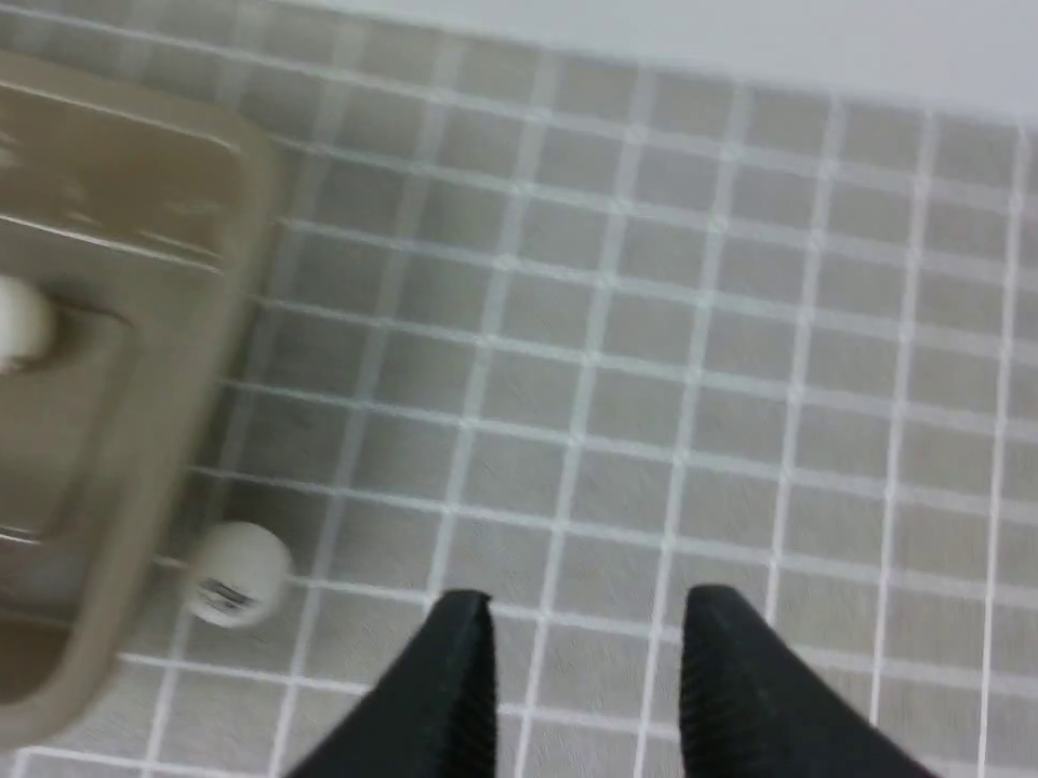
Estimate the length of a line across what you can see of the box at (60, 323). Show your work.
Actual size ≈ 22.9 cm
Endpoints: (60, 68), (60, 732)
Apparent size = 732 - 68 = 664 px
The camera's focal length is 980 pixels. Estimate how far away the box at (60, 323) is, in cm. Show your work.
Depth = focal length × actual size / apparent size = 980 × 22.9 / 664 = 33.8 cm
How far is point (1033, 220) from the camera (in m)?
0.479
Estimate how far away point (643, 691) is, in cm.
41.0
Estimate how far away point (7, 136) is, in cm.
36.9
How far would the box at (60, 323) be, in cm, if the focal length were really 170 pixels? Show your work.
Depth = focal length × actual size / apparent size = 170 × 22.9 / 664 = 5.9 cm
